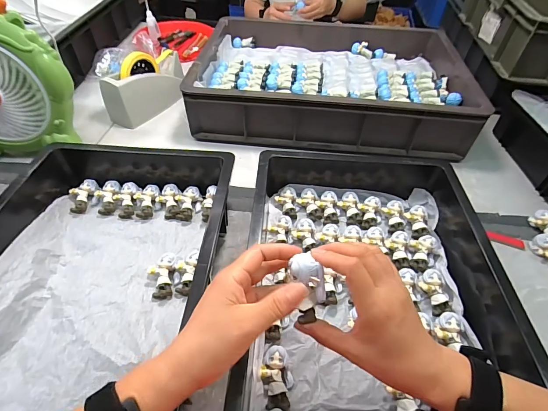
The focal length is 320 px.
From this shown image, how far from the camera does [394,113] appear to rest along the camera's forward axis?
1.878 ft

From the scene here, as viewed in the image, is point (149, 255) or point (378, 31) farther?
point (378, 31)

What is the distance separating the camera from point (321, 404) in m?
0.350

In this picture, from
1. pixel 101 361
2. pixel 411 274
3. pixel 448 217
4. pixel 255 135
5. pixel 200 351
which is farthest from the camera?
pixel 255 135

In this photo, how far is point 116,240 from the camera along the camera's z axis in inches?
18.71

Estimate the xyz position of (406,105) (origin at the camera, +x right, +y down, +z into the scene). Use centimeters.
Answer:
(23.5, -17.7, 56.2)

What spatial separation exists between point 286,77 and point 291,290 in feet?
1.822

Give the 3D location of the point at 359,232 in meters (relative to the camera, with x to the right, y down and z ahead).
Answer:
(0.130, 0.041, 0.484)

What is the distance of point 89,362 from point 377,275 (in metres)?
0.328

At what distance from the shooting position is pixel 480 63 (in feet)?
2.471

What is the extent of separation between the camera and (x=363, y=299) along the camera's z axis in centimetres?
25.4

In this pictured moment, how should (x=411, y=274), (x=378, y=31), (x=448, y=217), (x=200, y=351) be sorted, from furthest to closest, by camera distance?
(x=378, y=31), (x=448, y=217), (x=411, y=274), (x=200, y=351)

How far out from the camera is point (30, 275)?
1.366ft

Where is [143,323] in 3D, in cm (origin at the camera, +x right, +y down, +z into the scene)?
(-16.0, 14.4, 38.7)

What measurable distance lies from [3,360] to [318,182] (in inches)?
19.27

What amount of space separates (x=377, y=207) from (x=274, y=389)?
31.3 cm

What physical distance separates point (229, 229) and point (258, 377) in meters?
0.232

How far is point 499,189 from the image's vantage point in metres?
0.580

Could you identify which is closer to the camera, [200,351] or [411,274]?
[200,351]

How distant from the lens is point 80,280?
1.389ft

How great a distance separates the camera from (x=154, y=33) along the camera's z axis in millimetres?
951

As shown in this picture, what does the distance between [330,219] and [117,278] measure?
1.067 ft
